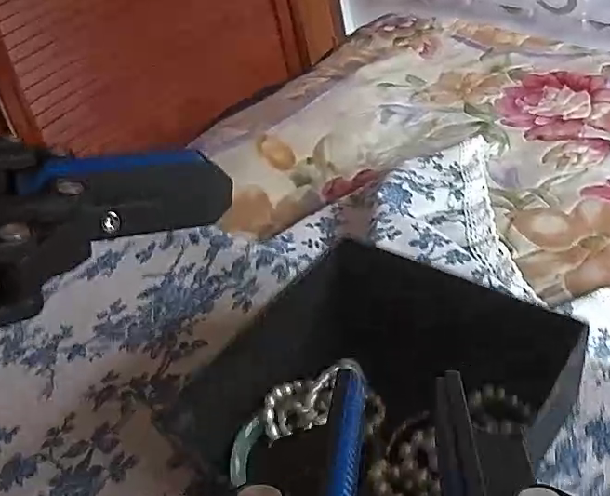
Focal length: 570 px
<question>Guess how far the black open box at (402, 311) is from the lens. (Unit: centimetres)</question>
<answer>26.3 cm.</answer>
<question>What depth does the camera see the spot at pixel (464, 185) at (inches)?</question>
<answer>32.6 in.</answer>
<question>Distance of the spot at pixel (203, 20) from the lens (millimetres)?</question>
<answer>1133 mm.</answer>
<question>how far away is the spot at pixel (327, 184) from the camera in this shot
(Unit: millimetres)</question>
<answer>927 mm.</answer>
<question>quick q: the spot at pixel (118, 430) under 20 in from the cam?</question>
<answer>Yes.</answer>
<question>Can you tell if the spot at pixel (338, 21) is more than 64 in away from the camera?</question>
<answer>Yes.</answer>
